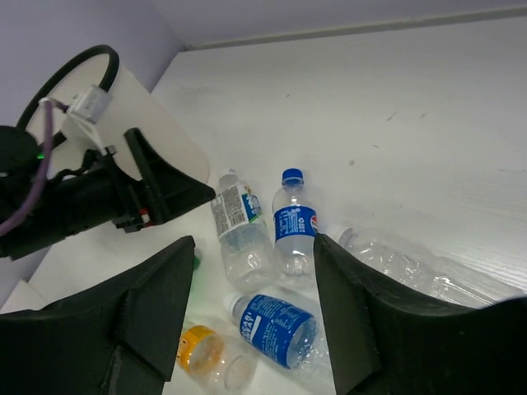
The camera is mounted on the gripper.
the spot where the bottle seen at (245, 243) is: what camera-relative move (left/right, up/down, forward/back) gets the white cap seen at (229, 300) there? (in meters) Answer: right 0.019 m, then up 0.068 m, then forward 0.037 m
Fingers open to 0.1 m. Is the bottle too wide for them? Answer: no
